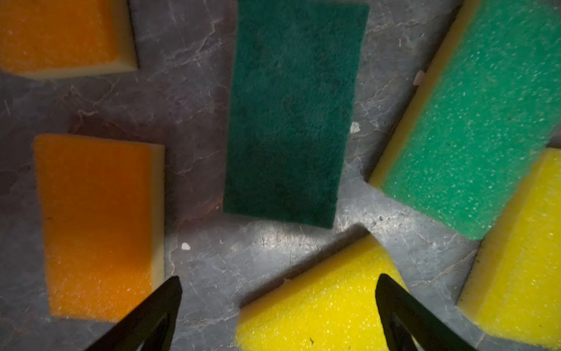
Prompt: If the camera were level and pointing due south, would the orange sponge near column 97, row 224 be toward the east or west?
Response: east

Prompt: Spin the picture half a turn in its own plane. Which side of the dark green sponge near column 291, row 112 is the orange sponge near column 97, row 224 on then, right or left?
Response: right

